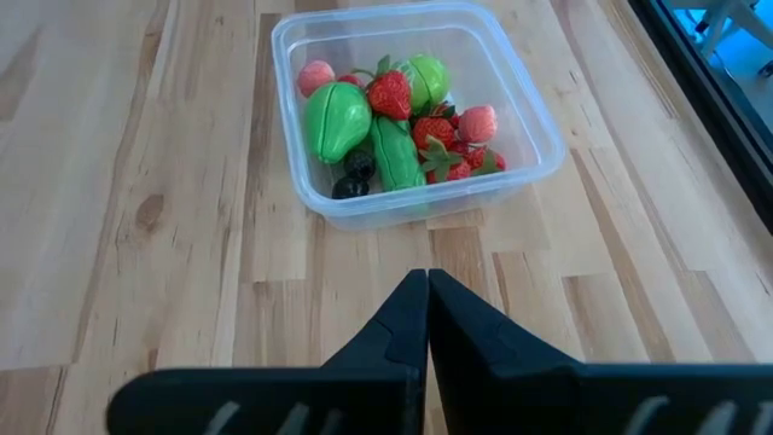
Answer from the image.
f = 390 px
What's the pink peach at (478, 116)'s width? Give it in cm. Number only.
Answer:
2.8
